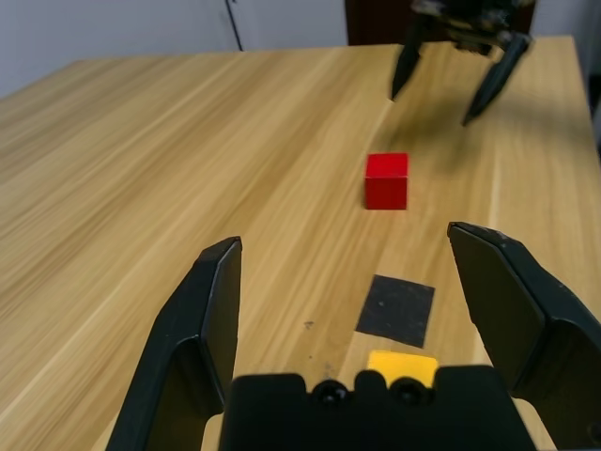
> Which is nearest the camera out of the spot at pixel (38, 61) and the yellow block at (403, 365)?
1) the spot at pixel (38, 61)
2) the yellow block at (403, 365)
2
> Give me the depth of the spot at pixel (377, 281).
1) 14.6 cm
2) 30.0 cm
2
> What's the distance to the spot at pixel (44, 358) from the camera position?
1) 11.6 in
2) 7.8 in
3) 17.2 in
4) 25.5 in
1
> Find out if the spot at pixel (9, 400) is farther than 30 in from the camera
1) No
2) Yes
1
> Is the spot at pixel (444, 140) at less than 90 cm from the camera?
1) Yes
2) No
1
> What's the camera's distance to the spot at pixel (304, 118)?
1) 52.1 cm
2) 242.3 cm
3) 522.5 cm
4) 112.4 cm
1
